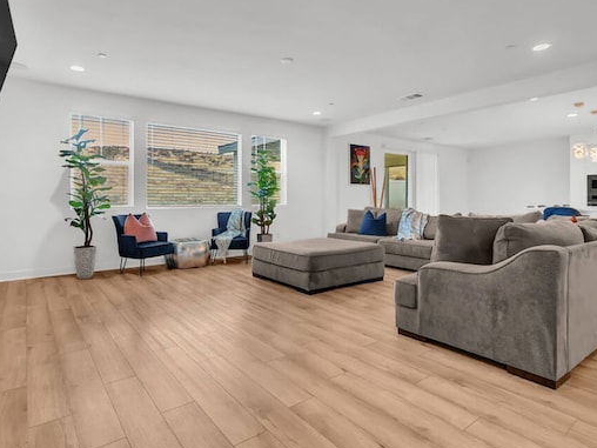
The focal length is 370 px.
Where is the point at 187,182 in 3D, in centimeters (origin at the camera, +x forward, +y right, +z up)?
(629, -190, 70)

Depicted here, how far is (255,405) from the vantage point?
1.80m

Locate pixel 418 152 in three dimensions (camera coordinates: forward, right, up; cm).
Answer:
(1010, 323, 192)

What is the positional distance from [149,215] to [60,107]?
1.90 metres

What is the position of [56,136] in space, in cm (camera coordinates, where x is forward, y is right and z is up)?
(507, -335, 120)

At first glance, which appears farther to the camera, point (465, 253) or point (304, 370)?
point (465, 253)

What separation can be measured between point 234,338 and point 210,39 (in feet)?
9.62

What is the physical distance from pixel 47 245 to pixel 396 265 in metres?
5.00

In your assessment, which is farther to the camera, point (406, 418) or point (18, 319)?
point (18, 319)

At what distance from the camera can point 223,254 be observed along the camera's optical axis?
611 centimetres

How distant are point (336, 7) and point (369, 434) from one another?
10.5ft

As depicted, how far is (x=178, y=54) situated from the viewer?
4124 mm

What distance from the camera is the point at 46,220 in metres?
5.00

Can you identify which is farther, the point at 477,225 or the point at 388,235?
the point at 388,235

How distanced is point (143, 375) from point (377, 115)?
6.18 metres

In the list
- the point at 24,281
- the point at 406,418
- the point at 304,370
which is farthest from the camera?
the point at 24,281

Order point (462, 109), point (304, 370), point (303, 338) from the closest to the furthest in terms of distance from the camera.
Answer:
point (304, 370) → point (303, 338) → point (462, 109)

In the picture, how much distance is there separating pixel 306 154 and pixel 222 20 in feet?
14.9

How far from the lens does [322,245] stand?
4.64 m

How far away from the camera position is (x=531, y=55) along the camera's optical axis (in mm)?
4252

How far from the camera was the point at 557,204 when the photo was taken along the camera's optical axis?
377 inches

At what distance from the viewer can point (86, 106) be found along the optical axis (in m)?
5.29

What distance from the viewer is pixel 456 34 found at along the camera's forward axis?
3.73 m
